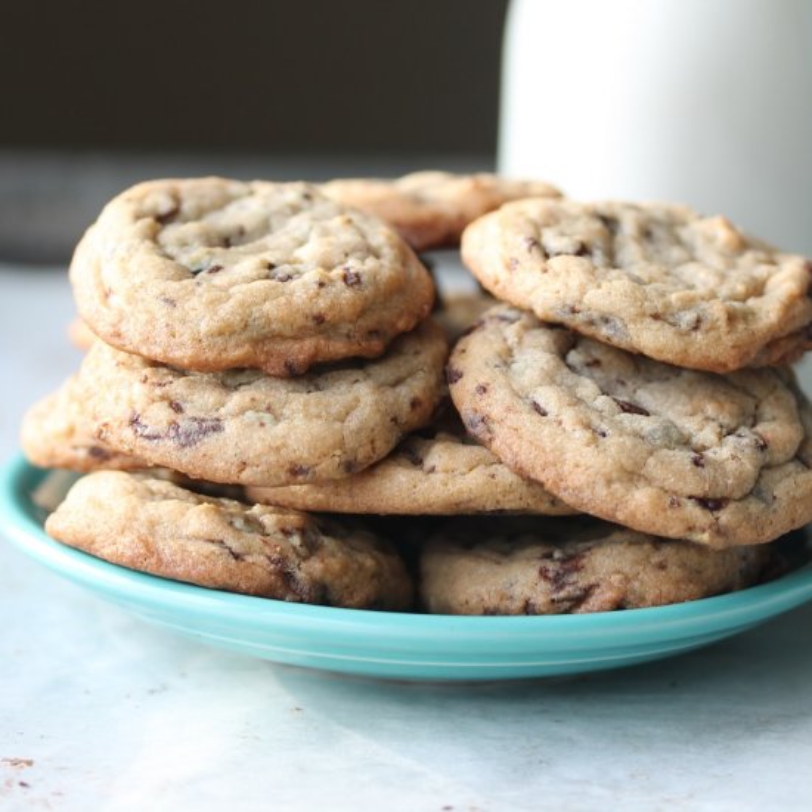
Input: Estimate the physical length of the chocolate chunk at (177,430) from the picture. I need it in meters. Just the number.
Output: 0.018
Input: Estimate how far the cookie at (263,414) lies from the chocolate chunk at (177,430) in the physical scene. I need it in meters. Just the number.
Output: 0.018
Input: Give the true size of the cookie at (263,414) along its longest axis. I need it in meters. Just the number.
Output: 0.071
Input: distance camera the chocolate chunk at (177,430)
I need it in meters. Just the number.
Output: 0.400
